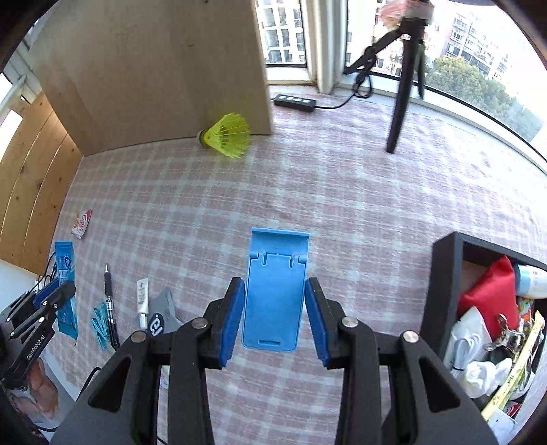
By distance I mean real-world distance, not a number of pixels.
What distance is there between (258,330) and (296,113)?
1.049 feet

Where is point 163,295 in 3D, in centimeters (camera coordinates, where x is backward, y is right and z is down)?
(-24.9, -14.9, 8.9)

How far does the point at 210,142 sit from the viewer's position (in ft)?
0.921

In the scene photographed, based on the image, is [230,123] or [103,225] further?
[103,225]

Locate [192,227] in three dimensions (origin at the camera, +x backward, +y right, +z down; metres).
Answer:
(-0.273, -0.110, -0.003)

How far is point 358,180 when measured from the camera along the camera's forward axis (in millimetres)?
255

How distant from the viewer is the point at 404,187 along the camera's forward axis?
242 mm

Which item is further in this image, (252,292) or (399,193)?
(399,193)

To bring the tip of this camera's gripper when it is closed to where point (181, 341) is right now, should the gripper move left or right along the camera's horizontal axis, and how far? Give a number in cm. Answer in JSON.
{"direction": "left", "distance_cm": 3.5}

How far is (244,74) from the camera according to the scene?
0.645 ft

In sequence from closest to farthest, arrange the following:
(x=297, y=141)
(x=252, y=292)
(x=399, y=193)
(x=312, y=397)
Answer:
1. (x=252, y=292)
2. (x=312, y=397)
3. (x=399, y=193)
4. (x=297, y=141)

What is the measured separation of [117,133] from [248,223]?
0.338 meters

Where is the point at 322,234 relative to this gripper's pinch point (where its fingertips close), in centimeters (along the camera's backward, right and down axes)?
(-11.2, 5.5, -3.1)

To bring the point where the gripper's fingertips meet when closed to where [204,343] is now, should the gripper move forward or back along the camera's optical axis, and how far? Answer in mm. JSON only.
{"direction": "back", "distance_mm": 60}

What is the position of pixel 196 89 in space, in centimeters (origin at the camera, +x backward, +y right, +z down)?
(-21.9, -10.1, -18.4)

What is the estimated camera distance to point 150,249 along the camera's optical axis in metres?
0.276

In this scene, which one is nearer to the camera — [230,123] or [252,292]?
[252,292]

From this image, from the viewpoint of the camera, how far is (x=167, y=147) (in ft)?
1.117

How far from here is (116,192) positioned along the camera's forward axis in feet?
1.104

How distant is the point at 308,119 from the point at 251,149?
0.342 ft

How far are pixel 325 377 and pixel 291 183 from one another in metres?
0.240

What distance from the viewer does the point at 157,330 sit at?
23.1cm

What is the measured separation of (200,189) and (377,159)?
0.258 meters

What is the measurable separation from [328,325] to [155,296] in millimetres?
261

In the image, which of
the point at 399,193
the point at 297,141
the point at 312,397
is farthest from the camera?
the point at 297,141

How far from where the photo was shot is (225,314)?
0.281ft

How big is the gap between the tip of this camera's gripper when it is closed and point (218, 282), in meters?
0.135
